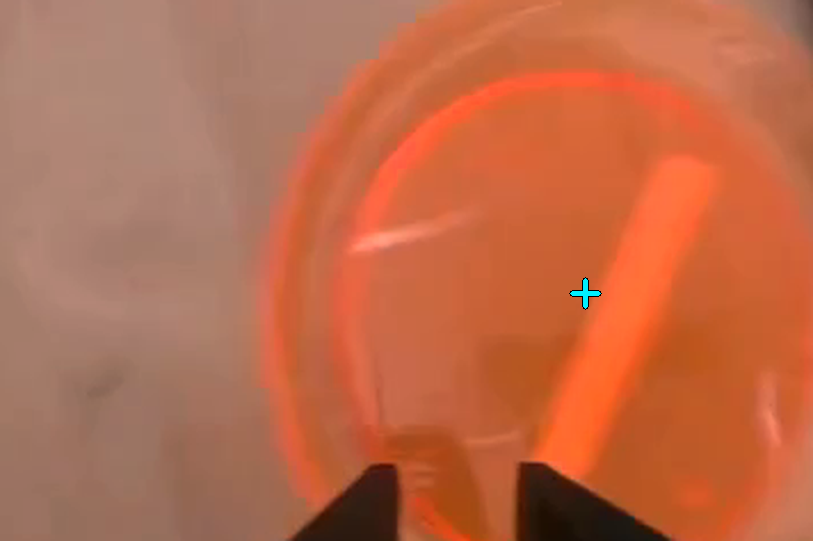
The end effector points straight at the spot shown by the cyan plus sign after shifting 34 mm right and 14 mm up.
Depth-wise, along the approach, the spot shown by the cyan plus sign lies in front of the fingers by 62 mm.
